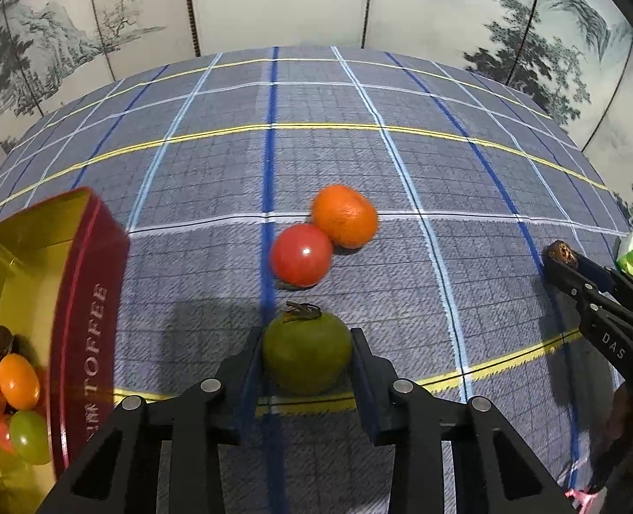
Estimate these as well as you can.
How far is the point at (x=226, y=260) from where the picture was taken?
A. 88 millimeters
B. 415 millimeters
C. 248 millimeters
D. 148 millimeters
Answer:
D
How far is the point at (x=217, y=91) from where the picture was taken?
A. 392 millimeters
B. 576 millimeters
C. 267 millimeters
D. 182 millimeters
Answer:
C
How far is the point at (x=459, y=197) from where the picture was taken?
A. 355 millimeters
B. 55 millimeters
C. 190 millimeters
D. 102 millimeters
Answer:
C
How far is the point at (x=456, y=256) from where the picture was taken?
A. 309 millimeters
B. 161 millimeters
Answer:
B
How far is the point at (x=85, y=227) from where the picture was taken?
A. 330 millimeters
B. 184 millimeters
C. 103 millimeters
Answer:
C
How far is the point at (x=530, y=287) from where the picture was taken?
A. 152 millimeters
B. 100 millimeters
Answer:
A
